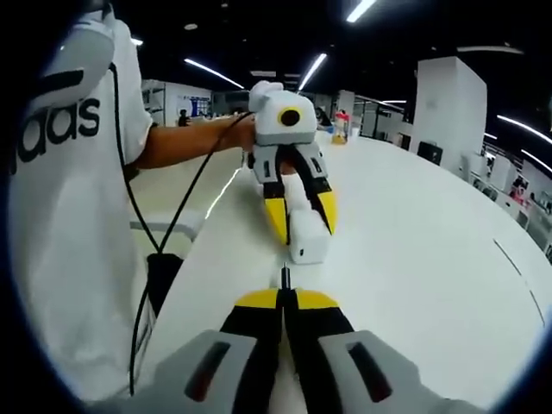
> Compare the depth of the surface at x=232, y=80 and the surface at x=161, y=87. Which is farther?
The surface at x=232, y=80.
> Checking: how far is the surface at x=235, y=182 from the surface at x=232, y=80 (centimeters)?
672.1 cm
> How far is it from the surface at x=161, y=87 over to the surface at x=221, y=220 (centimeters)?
About 589.1 cm, straight-line.
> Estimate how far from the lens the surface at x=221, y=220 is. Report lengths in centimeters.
Around 23.0 cm.
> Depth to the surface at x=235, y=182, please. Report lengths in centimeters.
34.6 cm or so.
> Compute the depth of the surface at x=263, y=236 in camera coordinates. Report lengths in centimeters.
Around 20.7 cm.
